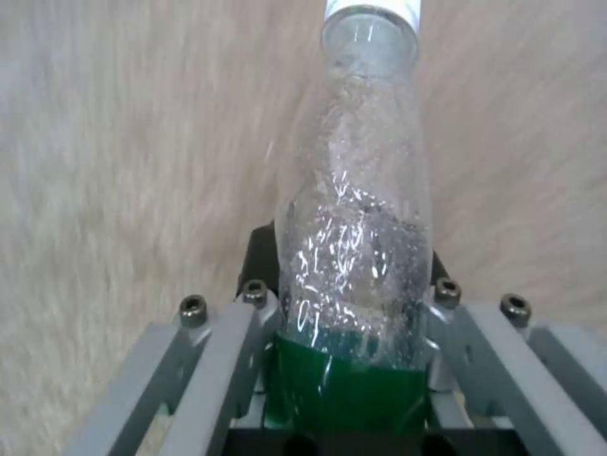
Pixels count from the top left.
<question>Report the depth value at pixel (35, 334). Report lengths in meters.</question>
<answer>0.193 m</answer>
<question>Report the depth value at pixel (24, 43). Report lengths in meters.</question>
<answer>0.246 m</answer>
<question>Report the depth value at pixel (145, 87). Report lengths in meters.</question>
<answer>0.227 m</answer>
